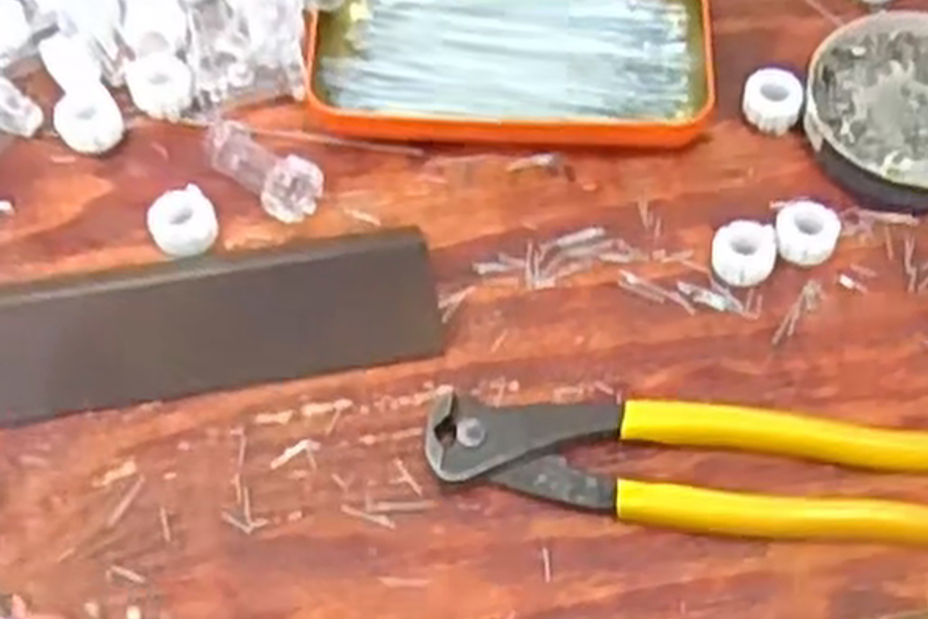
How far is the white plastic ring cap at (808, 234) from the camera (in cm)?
43.9
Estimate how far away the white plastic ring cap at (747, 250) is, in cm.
43.4
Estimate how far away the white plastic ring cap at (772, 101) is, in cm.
46.3
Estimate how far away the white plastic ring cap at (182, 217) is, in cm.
42.8
